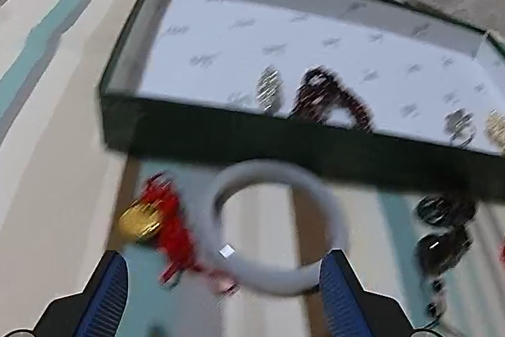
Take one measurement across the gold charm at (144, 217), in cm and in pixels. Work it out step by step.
True span ≈ 1.8 cm
Edge pixels: (125, 237), (155, 207)
Apparent span = √((155 - 125)² + (237 - 207)²) = 42 px
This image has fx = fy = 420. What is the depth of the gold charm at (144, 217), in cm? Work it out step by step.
Distance = focal length × true span / apparent span = 420 × 1.8 / 42 = 18.0 cm
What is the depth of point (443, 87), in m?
0.318
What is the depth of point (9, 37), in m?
0.268
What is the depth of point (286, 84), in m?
0.277
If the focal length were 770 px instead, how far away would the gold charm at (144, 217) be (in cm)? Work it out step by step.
Distance = focal length × true span / apparent span = 770 × 1.8 / 42 = 33.0 cm
